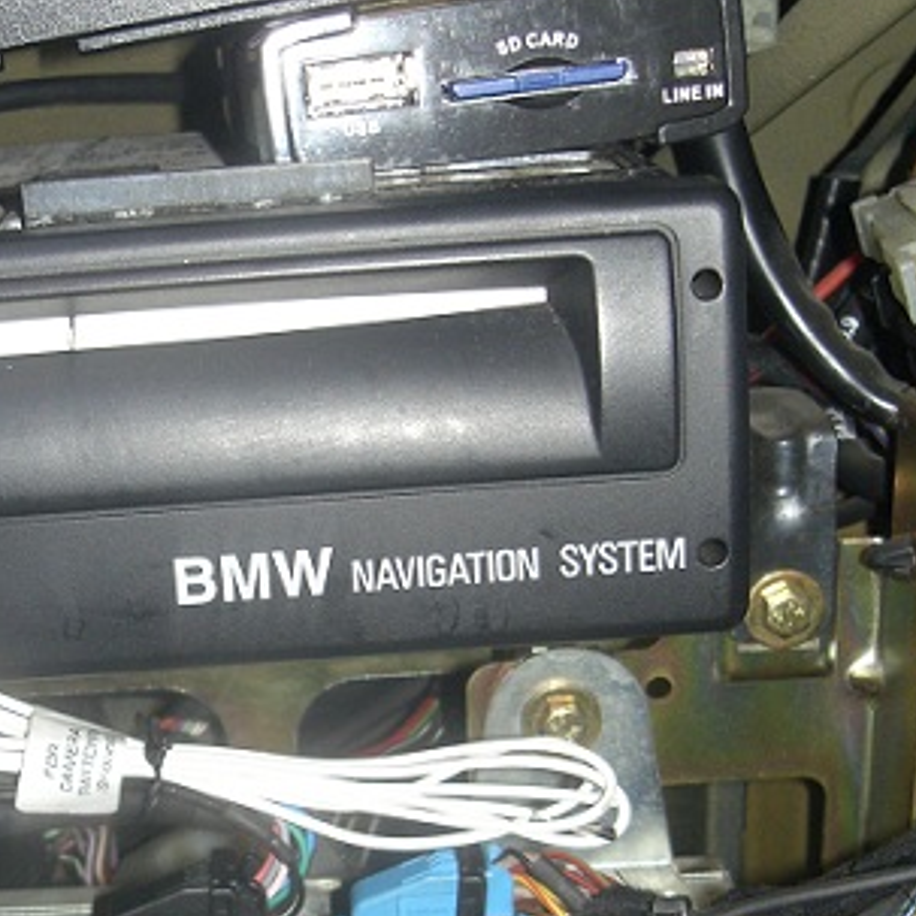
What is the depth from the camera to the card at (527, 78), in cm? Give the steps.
Edge pixels: (442, 93), (634, 71)
Physical size across the view ≈ 2.6 cm
Apparent size = √((634 − 442)² + (93 − 71)²) = 193 px
Focal length ≈ 1990 px
Depth = focal length × physical size ÷ apparent size = 1990 × 2.6 ÷ 193 = 26.8 cm
